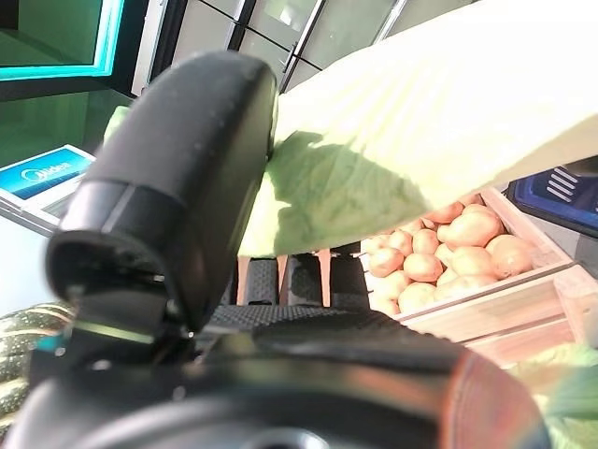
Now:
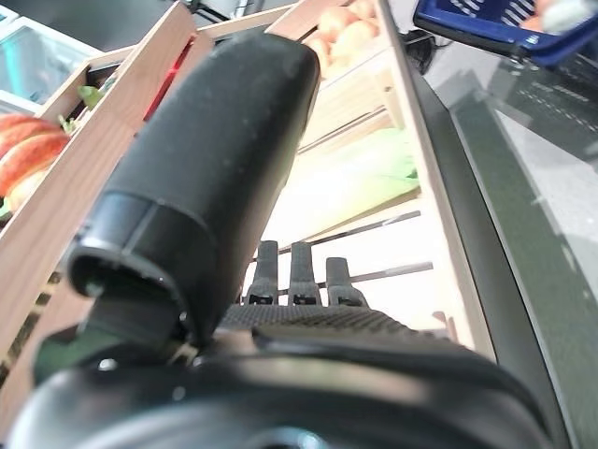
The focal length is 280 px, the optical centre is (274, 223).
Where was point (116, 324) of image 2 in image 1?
on the gripper
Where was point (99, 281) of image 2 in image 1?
on the gripper
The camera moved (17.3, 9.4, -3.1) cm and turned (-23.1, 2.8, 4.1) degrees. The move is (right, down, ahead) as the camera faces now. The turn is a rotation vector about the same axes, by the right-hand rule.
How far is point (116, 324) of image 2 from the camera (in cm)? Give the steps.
Match in image 1: it moves with the camera, so can't triangulate
Depth ≈ 5.2 cm
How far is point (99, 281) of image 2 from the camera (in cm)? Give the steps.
Match in image 1: it moves with the camera, so can't triangulate
Depth ≈ 5.5 cm
